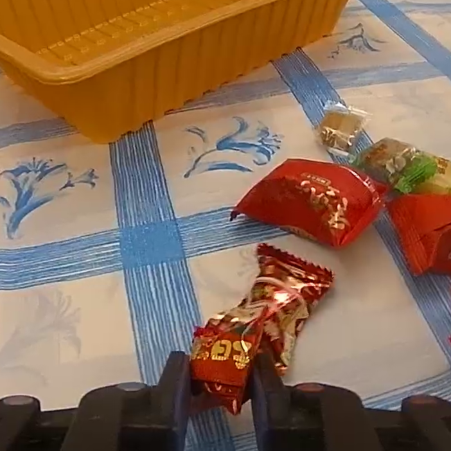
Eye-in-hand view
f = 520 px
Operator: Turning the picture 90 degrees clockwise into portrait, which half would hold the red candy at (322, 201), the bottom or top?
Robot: Bottom
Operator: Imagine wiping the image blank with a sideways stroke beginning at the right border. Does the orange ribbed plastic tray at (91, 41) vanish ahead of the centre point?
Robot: No
